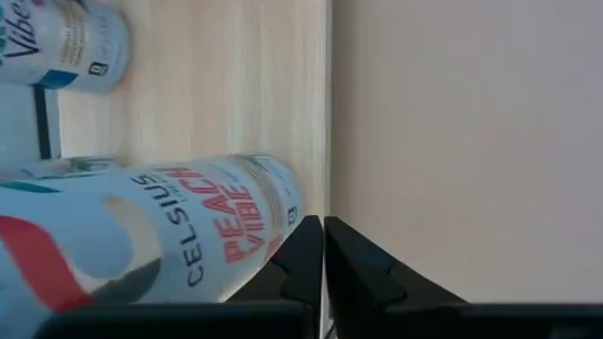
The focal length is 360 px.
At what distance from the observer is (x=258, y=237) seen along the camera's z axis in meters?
0.134

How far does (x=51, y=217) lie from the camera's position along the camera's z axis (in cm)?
8.2

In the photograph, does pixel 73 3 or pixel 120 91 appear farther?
pixel 120 91

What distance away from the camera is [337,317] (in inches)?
3.38

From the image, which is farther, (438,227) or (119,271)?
(438,227)

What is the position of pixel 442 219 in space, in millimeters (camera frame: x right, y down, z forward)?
(78, 28, 200)

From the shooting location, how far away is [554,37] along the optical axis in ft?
0.587

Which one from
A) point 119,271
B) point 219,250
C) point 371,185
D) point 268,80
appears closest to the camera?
point 119,271

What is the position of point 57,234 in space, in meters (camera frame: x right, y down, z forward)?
(-0.057, 0.015, 0.080)

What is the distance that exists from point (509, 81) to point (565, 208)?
69 millimetres

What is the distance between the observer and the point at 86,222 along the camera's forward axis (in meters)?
0.086

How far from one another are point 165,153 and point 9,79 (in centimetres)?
8.3

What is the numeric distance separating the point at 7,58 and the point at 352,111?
17.7 cm

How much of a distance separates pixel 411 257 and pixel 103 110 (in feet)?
0.703

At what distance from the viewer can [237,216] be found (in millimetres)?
126

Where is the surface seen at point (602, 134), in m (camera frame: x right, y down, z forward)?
(0.143, -0.017, 0.173)

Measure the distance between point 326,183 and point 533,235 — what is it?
0.109 metres

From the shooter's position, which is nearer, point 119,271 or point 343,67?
point 119,271

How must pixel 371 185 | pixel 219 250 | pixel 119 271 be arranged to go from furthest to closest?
pixel 371 185, pixel 219 250, pixel 119 271

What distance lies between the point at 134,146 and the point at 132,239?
5.67 inches

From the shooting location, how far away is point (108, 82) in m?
0.211

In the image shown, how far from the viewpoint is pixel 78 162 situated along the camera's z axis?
8.22 inches

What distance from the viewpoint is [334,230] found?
0.305 feet
